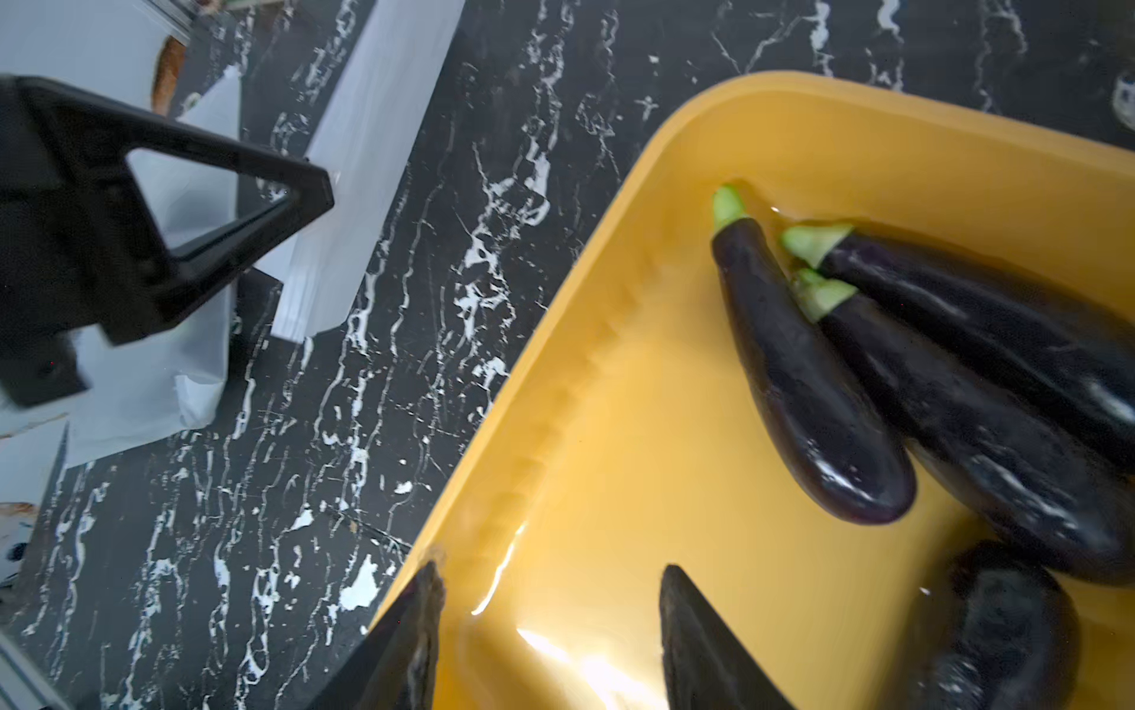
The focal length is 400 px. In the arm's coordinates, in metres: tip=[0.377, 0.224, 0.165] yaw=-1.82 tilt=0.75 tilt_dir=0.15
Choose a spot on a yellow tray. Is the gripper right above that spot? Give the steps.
Yellow tray: pixel (620, 471)
Going straight down, the gripper lands at: (639, 510)
Error right in the picture ≈ -0.009 m
Error up in the picture ≈ 0.019 m
Picture right, in the arm's axes = (cos(yaw), sin(yaw)) = (cos(-1.82), sin(-1.82)) = (-0.247, -0.969)
Picture up, in the arm's axes = (-sin(yaw), cos(yaw)) = (0.969, -0.247)
Move = error right × picture right + error up × picture up = -0.009 × (-0.247, -0.969) + 0.019 × (0.969, -0.247) = (0.021, 0.004) m
Target = tip + move = (0.377, 0.224) + (0.021, 0.004) = (0.398, 0.228) m
Length of the move = √(0.021² + 0.004²) = 0.021 m
Lined up (within 0.02 m)? 0.021 ≥ 0.02, so no
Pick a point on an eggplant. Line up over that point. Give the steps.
Eggplant: pixel (841, 452)
Going straight down, the gripper lands at: (639, 510)
Error right in the picture ≈ 0.087 m
Error up in the picture ≈ 0.030 m
Picture right, in the arm's axes = (cos(yaw), sin(yaw)) = (cos(-1.82), sin(-1.82)) = (-0.247, -0.969)
Picture up, in the arm's axes = (-sin(yaw), cos(yaw)) = (0.969, -0.247)
Move = error right × picture right + error up × picture up = 0.087 × (-0.247, -0.969) + 0.030 × (0.969, -0.247) = (0.008, -0.092) m
Target = tip + move = (0.377, 0.224) + (0.008, -0.092) = (0.385, 0.132) m
Length of the move = √(0.008² + (-0.092)²) = 0.092 m
Lined up before moving (within 0.02 m)? 0.092 ≥ 0.02, so no
